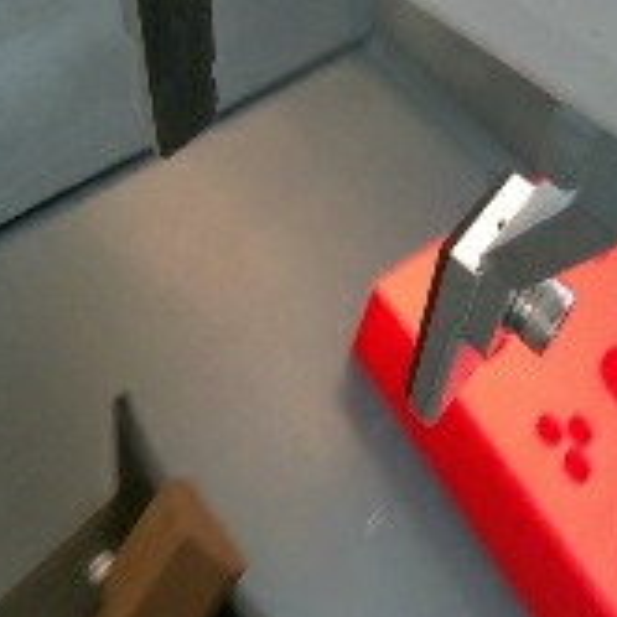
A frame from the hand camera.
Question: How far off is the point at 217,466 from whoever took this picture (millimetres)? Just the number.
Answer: 327

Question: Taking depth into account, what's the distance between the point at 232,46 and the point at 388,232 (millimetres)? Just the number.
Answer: 175

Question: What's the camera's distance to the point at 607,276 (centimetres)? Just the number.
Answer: 41.8

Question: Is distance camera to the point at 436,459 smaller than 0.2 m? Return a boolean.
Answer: False

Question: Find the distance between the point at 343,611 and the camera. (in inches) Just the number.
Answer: 12.0

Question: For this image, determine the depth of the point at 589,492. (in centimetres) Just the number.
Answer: 32.0

